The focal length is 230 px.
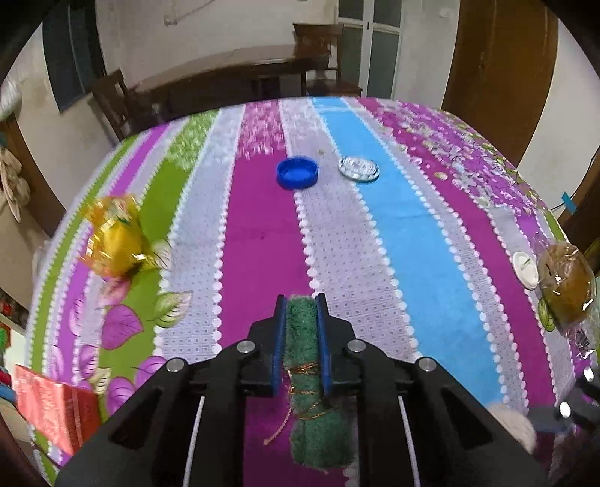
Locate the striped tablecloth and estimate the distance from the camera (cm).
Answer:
(394,240), 16.8 cm

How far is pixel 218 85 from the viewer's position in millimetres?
754

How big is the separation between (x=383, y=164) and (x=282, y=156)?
11.2 cm

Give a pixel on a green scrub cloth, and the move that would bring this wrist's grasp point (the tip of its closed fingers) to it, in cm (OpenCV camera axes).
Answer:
[307,378], offset (0.3, 2.3, -4.0)

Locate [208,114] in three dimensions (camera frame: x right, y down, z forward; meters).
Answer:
(-0.173, -0.249, 0.349)

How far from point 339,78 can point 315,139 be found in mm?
2050

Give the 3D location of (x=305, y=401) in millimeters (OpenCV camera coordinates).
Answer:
(2, 67, 86)

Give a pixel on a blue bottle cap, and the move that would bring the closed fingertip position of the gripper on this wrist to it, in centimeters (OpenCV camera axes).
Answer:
[297,172], offset (-0.3, -10.8, 8.2)

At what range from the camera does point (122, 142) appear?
0.343 meters

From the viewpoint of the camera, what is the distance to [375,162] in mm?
231

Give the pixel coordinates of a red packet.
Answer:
[52, 408]

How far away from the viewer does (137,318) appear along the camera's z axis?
132 millimetres

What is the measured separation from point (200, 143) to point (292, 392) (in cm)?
31.4

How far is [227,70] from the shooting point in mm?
700

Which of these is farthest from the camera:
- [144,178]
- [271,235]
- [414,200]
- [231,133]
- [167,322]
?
[231,133]

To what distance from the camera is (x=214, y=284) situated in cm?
15.0

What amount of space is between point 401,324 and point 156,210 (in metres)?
0.238

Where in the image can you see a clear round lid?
[359, 169]

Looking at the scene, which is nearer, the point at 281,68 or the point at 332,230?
the point at 332,230

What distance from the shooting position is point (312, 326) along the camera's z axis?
0.335 ft

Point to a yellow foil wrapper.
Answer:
(114,236)

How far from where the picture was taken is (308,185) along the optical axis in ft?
0.673

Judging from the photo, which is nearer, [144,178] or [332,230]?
[332,230]
